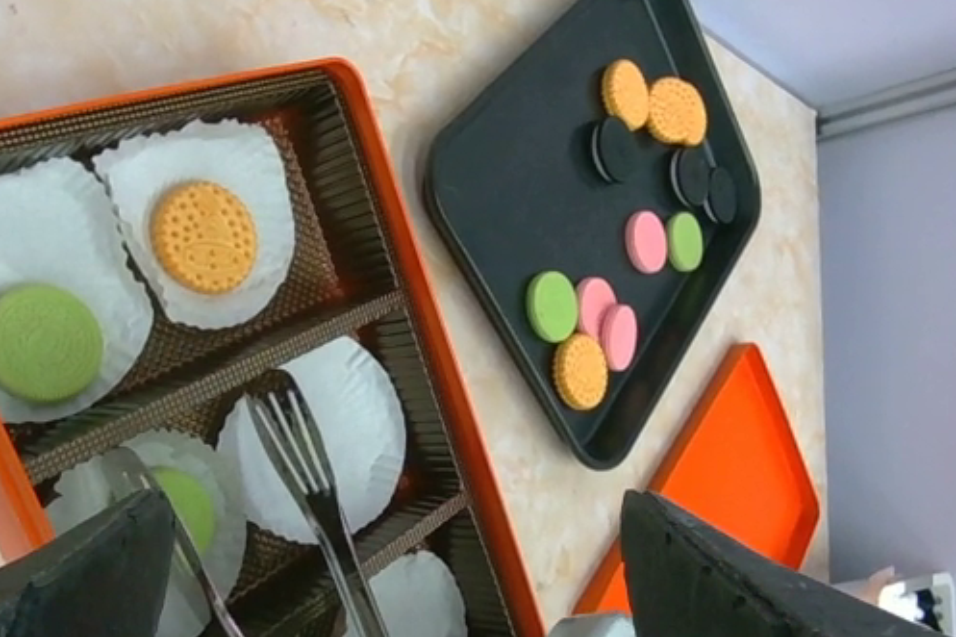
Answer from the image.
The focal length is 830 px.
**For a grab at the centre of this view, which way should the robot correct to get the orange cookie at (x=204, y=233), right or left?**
left

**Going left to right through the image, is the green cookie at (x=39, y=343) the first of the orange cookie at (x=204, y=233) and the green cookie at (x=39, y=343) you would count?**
yes

